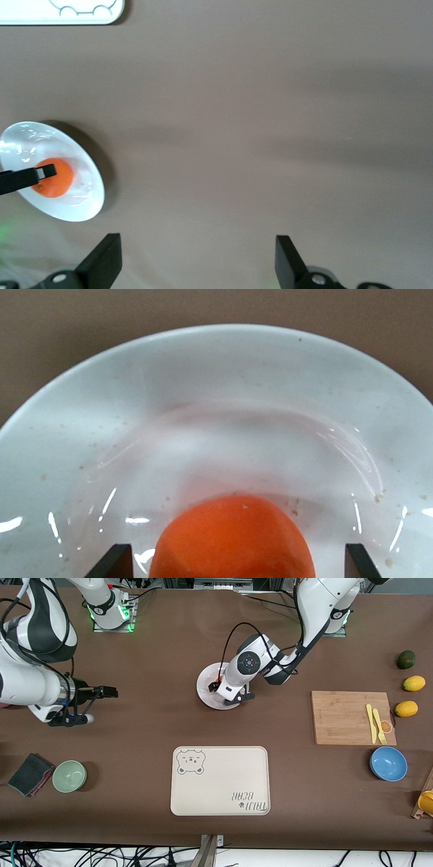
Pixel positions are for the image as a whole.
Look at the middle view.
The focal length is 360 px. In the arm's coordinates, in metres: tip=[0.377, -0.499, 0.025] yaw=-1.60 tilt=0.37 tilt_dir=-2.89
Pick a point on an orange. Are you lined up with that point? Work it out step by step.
Orange: pixel (232, 565)
Where the gripper would land: (240, 551)
Gap right in the picture ≈ -0.003 m
Gap up in the picture ≈ 0.016 m, ignoring height (the point only appears below the landing spot because of the viewpoint)
Picture right, in the arm's axes = (cos(yaw), sin(yaw)) = (cos(-1.60), sin(-1.60)) = (-0.029, -1.000)
Picture up, in the arm's axes = (-sin(yaw), cos(yaw)) = (1.000, -0.029)
Move = gap right × picture right + gap up × picture up = -0.003 × (-0.029, -1.000) + 0.016 × (1.000, -0.029) = (0.016, 0.003) m
New position = tip + move = (0.377, -0.499) + (0.016, 0.003) = (0.393, -0.496) m
Length of the move = √(0.016² + 0.003²) = 0.016 m
Lined up (within 0.02 m)? 0.016 < 0.02, so yes
